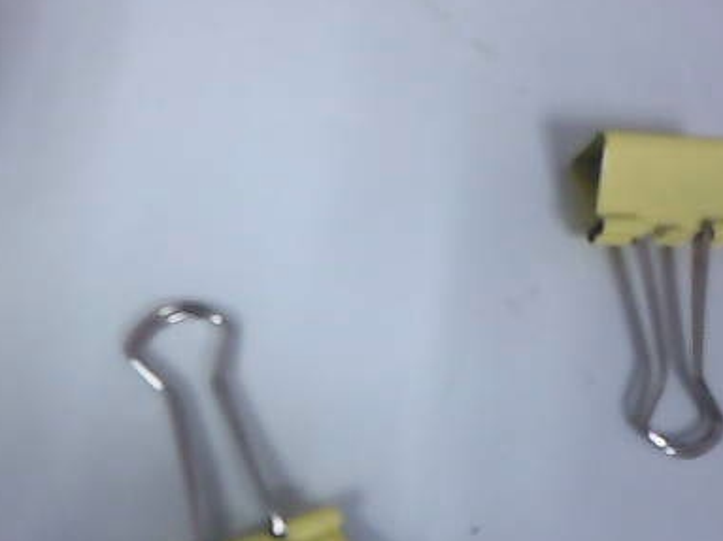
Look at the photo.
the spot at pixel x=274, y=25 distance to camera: 121 millimeters
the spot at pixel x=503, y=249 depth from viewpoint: 121 millimeters
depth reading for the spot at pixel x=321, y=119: 119 millimeters
